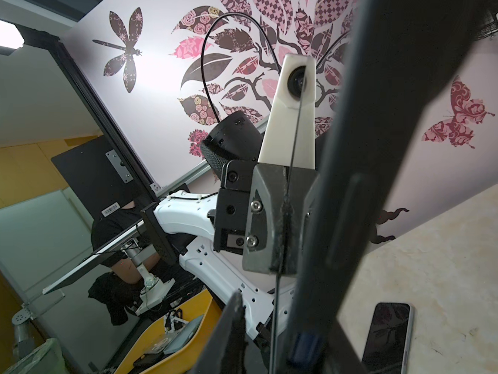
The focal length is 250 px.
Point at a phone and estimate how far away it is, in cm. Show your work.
Location: (385, 359)
Edges: (366, 343), (408, 349)
Apparent span = √((408 - 366)² + (349 - 343)²) = 42 px
True span ≈ 7.1 cm
Depth = focal length × true span / apparent span = 250 × 7.1 / 42 = 42.3 cm
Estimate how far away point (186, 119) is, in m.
0.721
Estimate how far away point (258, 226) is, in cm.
15.1
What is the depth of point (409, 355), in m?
0.409
